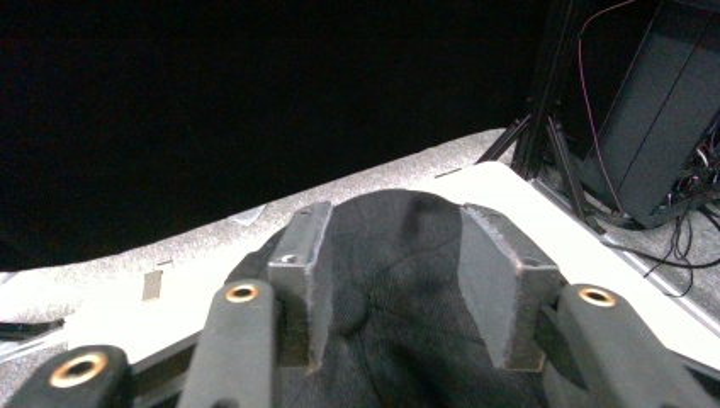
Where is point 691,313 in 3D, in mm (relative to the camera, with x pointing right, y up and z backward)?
(960, -312, -1054)

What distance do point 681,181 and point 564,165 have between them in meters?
0.332

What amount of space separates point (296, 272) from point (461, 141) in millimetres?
1469

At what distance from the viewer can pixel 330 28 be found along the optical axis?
93.2cm

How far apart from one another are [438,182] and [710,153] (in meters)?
1.187

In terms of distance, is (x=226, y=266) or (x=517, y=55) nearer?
(x=226, y=266)

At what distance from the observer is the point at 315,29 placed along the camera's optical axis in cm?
92.1

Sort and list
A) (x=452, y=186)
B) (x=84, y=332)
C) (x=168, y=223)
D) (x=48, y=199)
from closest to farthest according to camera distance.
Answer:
(x=84, y=332), (x=452, y=186), (x=48, y=199), (x=168, y=223)

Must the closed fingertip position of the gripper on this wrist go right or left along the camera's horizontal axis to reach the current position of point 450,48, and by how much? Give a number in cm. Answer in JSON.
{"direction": "right", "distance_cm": 26.8}

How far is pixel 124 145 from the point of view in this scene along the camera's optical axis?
91.6cm

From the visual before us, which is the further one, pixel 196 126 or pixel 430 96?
pixel 430 96

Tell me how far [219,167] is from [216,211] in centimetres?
16.8

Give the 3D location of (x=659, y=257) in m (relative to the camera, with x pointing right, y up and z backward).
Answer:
(0.979, -0.170, -1.188)

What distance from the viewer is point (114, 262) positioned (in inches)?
46.95

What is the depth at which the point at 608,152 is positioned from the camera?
48.46 inches

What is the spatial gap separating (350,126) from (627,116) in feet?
2.827

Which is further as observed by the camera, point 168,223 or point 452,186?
point 168,223

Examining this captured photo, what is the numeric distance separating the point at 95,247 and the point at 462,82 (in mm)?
1235

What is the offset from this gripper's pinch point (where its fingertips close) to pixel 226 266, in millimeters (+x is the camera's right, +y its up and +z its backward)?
(-172, -67, -342)

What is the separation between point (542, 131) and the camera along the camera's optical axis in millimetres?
1333

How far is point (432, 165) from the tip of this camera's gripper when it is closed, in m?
1.288

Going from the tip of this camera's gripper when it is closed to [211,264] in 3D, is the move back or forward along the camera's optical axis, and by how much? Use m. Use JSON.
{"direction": "forward", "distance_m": 0.349}

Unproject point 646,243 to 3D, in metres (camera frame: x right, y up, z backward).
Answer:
(0.967, -0.130, -1.228)

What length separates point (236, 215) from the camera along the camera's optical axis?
118.9cm

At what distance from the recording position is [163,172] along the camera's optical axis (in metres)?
1.001

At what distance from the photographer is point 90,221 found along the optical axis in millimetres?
1012

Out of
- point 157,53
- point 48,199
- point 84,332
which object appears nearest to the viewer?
point 84,332
